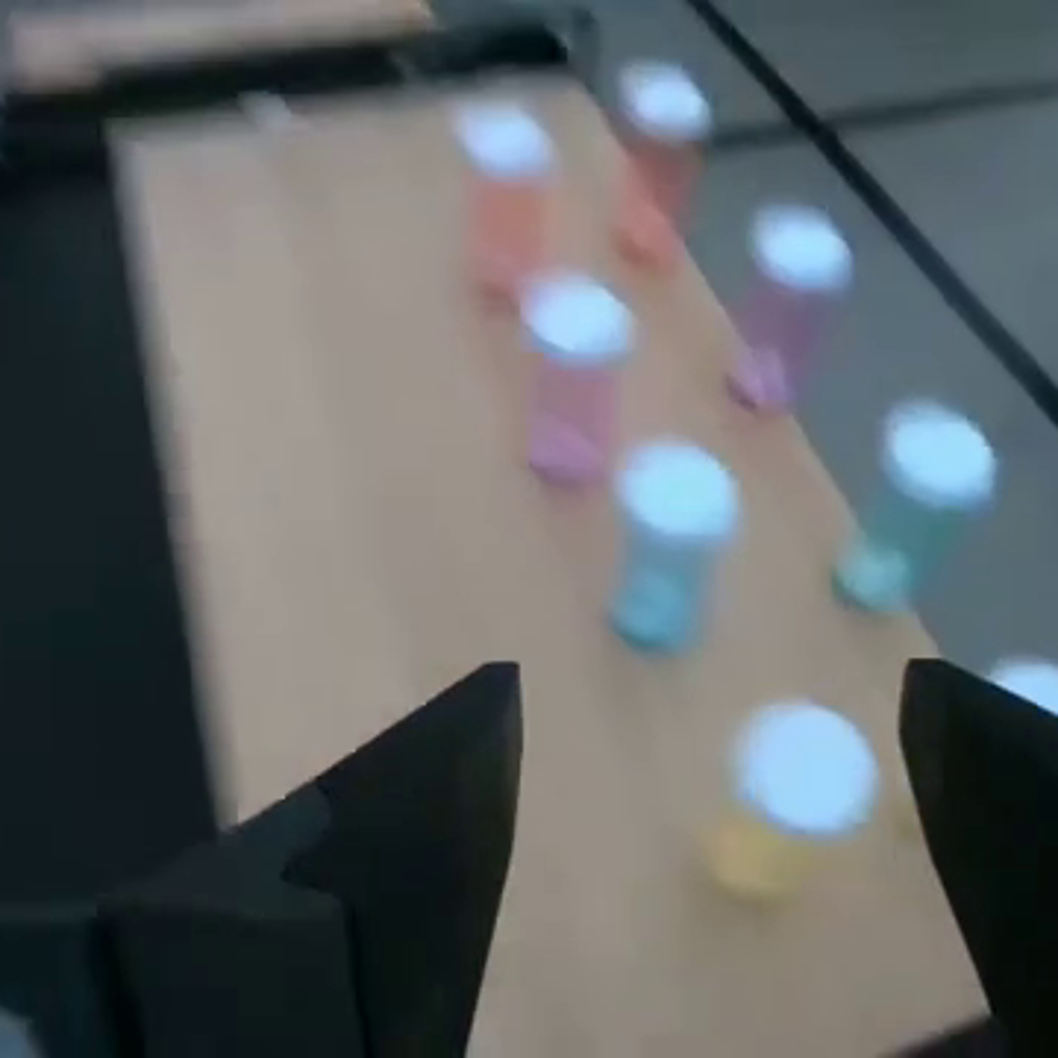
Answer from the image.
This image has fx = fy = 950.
### Would the horizontal pixel coordinate of the centre be smaller than that of the white cap at pixel <806, 759>?
yes

### In a horizontally flipped copy of this photo, which side of the pink bottle at pixel <577, 321> would the white cap at pixel <806, 759> be on: right or left?
left

### Discarding the one that sits lower in the picture, which of the white cap at pixel <806, 759> or the pink bottle at pixel <577, 321> is kept?
the pink bottle

### Which is nearer to bumping into the top border of the picture: the pink bottle at pixel <577, 321> or the white cap at pixel <806, 759>?
the pink bottle

